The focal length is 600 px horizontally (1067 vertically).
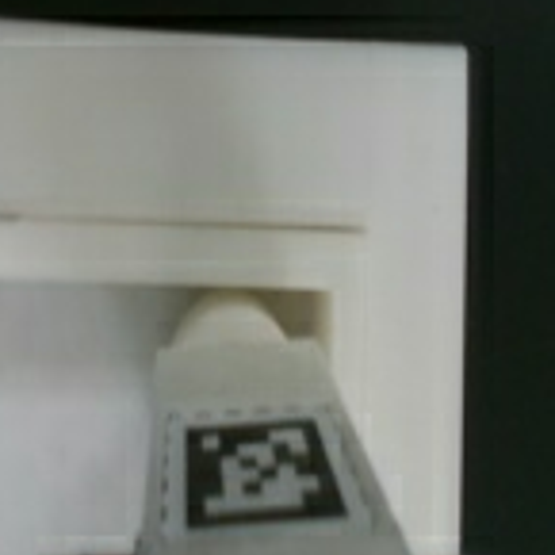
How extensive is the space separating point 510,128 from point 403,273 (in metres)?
0.050

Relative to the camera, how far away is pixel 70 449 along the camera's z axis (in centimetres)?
14.2

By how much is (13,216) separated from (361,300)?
7.0 cm

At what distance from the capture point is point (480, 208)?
0.157m

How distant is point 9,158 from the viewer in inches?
4.50

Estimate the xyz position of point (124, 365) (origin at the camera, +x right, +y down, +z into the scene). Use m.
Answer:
(-0.037, 0.012, 0.144)

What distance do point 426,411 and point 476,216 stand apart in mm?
44

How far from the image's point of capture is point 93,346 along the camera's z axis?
0.467 ft

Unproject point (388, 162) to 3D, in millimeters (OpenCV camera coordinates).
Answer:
(22, -13, 123)

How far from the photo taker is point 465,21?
0.154 meters

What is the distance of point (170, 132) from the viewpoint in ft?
0.387

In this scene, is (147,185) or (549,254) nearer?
(147,185)

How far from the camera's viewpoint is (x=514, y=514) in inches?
6.33

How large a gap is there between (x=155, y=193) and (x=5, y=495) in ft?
0.199

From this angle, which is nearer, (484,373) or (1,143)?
(1,143)

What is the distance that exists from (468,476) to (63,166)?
10.8cm

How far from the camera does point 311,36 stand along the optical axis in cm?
14.9

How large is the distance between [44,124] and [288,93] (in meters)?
0.048

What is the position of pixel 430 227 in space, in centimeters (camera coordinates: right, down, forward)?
(3.1, -0.6, 12.5)

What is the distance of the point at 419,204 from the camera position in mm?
124
